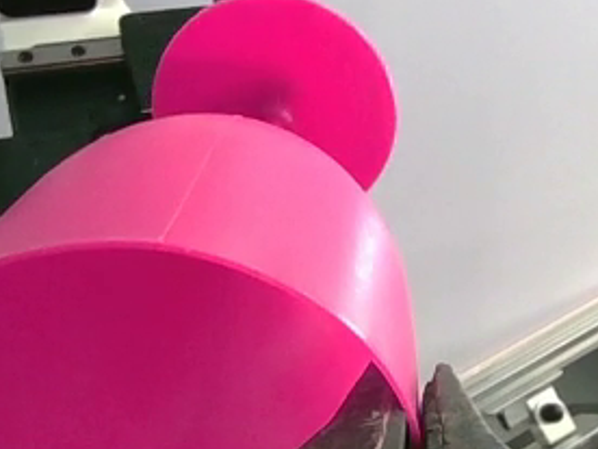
distant one of the surface at [378, 31], the surface at [282, 237]: surface at [378, 31]
distant one of the surface at [111, 361], the surface at [269, 265]: surface at [111, 361]
distant one of the surface at [492, 241], the surface at [200, 81]: surface at [492, 241]
the surface at [200, 81] to the surface at [269, 265] straight line (centimeters): 15.3
the surface at [57, 246] z-depth (centimeters): 11.8
